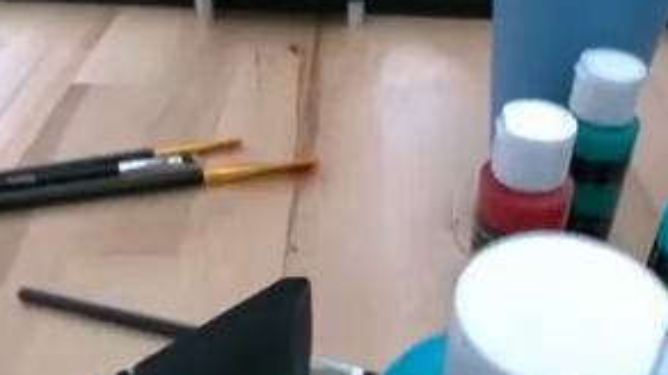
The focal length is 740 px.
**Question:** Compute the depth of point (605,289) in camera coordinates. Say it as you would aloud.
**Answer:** Nine centimetres

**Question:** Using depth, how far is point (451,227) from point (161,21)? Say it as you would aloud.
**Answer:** Twenty-nine centimetres

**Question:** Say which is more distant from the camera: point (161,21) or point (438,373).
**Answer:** Point (161,21)

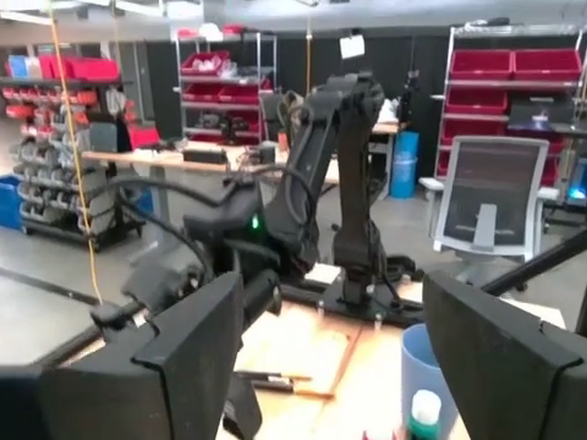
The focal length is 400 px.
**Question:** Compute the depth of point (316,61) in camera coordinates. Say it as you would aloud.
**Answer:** Four hundred seventy-six centimetres

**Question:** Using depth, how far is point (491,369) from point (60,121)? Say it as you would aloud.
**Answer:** Three hundred twenty-two centimetres

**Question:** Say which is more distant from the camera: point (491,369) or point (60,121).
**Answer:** Point (60,121)

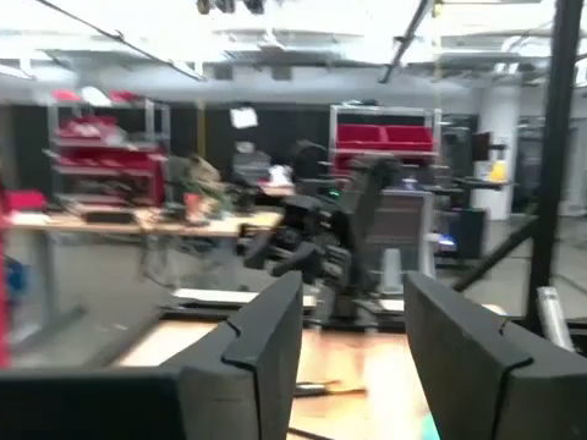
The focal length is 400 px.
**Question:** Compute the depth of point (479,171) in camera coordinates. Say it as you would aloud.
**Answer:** Four hundred twenty-five centimetres

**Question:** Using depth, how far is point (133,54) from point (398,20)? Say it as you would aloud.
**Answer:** Three hundred seventeen centimetres

